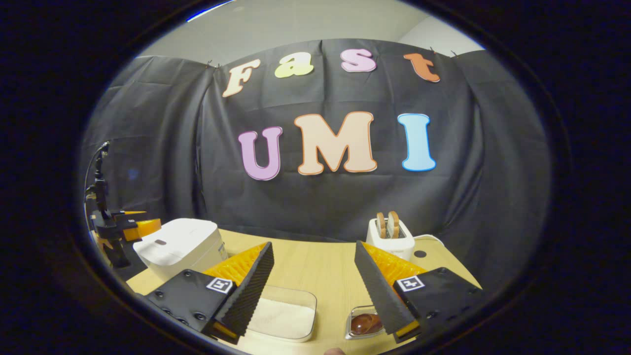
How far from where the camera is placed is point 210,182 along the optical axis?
81.2cm

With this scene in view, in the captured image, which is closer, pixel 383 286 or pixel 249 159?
pixel 383 286

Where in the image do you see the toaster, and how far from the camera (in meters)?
(388,241), 0.369 meters

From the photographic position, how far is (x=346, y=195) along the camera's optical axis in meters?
0.72

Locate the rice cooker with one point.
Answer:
(180, 246)

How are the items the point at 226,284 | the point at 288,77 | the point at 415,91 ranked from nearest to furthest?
1. the point at 226,284
2. the point at 415,91
3. the point at 288,77

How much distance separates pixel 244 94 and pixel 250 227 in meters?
0.92

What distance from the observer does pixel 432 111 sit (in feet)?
1.80

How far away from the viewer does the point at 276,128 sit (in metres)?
0.75

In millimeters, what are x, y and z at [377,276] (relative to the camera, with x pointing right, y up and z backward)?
(41, -72, -80)

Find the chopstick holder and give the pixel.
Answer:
[365,323]

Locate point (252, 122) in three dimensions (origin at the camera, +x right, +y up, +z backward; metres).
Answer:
(-0.346, 0.367, -0.780)

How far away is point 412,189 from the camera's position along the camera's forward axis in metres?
0.63

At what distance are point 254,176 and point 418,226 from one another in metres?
0.90

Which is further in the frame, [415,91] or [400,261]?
[415,91]

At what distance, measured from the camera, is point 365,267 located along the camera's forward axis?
10.6 centimetres

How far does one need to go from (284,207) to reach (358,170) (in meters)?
0.42

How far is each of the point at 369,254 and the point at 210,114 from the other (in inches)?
46.07

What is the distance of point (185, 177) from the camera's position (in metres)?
0.71

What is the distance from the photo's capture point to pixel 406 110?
1.941 ft
